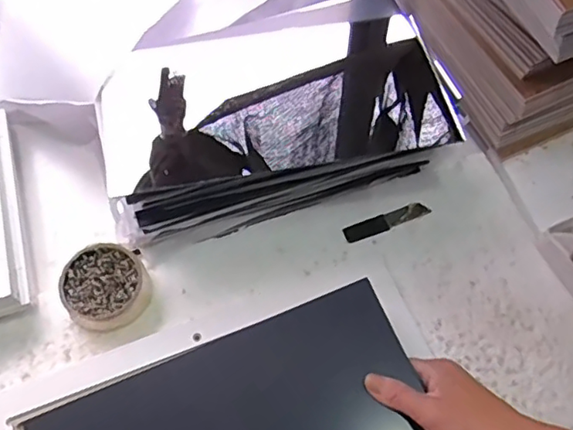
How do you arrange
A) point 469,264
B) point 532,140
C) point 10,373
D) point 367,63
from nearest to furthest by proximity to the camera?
point 10,373, point 469,264, point 532,140, point 367,63

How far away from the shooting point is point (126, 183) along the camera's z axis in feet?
5.69

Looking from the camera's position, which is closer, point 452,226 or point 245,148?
point 452,226

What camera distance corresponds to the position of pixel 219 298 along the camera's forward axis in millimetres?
629

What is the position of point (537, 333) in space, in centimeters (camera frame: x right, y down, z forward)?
(26.8, 12.7, 62.3)

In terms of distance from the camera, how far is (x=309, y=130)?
1824mm

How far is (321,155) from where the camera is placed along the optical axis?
202.5 cm

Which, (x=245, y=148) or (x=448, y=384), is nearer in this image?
(x=448, y=384)

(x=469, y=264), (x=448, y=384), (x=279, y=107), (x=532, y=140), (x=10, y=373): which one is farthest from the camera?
(x=279, y=107)

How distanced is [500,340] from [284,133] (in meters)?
1.19

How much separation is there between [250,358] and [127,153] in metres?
1.17

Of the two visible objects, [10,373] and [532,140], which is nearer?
[10,373]

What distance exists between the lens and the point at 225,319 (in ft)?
2.01

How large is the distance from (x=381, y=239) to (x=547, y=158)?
24.7 centimetres

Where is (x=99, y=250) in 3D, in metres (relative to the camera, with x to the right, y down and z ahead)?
(-0.197, 0.038, 0.613)

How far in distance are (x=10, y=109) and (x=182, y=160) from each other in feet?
3.13

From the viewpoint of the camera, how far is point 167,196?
61.0cm

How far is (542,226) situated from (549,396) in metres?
0.20

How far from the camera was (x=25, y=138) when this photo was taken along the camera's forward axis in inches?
29.69

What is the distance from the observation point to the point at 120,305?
0.59 meters

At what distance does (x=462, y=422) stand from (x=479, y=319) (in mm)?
179

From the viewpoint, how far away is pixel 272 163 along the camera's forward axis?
5.947 ft

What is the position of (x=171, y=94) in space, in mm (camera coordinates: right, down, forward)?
(-309, -322, 1560)
